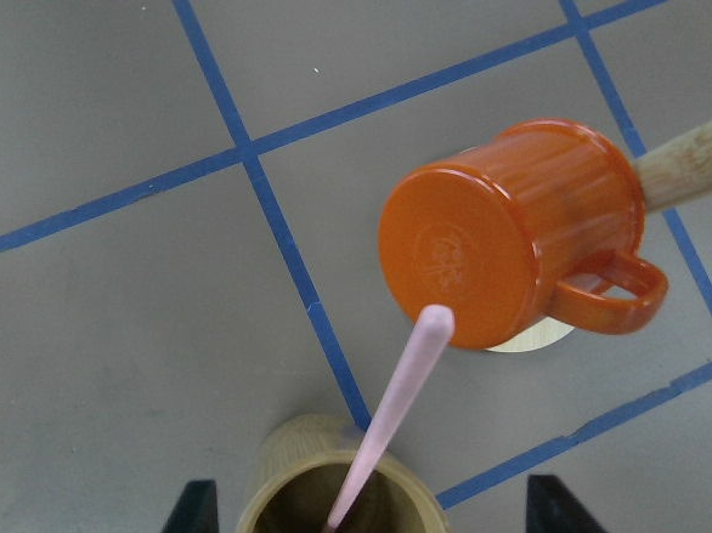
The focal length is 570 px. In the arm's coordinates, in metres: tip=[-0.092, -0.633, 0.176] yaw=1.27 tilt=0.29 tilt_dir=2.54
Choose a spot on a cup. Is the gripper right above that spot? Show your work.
Cup: pixel (514, 231)
Going straight down, the gripper lands at: (352, 474)
Gap right in the image ≈ 0.046 m
Gap up in the image ≈ 0.075 m
Image right, in the arm's axes = (cos(yaw), sin(yaw)) = (cos(1.27), sin(1.27)) = (0.296, 0.955)
Image up, in the arm's axes = (-sin(yaw), cos(yaw)) = (-0.955, 0.296)
Move = gap right * image right + gap up * image up = 0.046 * (0.296, 0.955) + 0.075 * (-0.955, 0.296) = (-0.058, 0.066) m
Goal = tip + move = (-0.092, -0.633) + (-0.058, 0.066) = (-0.150, -0.567) m
Length of the move = sqrt((-0.058)^2 + 0.066^2) = 0.088 m
Lined up (within 0.02 m)? 0.088 >= 0.02, so no
